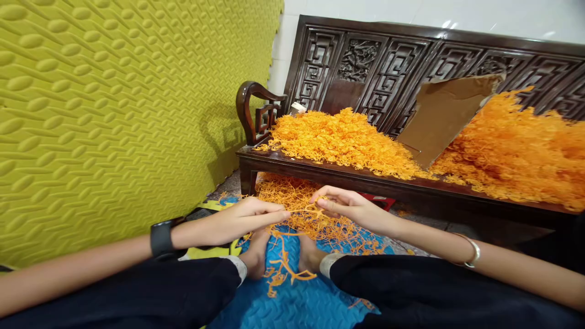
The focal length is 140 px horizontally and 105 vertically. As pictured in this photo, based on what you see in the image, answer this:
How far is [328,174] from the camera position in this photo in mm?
478

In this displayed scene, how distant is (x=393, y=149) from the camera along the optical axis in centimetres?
55.2

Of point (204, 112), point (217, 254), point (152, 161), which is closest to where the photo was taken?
point (152, 161)

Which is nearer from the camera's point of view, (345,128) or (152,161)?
(152,161)

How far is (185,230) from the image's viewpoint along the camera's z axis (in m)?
0.146

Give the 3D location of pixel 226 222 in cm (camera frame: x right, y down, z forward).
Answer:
(-6.5, 7.9, 15.1)

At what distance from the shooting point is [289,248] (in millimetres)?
489

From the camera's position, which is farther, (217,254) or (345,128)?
(345,128)

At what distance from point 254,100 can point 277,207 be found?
2.666ft

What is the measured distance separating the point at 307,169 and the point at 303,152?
82 mm

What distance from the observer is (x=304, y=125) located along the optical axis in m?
0.607

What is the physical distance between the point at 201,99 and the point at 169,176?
1.070 ft

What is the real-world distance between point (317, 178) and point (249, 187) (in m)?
0.285

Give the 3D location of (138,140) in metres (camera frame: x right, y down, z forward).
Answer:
(-0.328, -0.070, 0.316)

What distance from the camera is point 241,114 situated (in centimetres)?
40.2

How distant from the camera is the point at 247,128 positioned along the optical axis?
456mm

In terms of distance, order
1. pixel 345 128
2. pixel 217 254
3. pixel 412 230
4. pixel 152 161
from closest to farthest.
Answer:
pixel 412 230, pixel 152 161, pixel 217 254, pixel 345 128

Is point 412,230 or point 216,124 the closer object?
point 412,230

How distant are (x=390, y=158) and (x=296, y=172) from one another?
13.45 inches

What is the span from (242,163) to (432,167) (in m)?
0.728

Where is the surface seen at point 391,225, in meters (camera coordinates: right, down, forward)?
(0.125, 0.096, 0.174)

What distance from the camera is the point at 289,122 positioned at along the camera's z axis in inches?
26.42

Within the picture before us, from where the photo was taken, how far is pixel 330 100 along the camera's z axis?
2.489ft
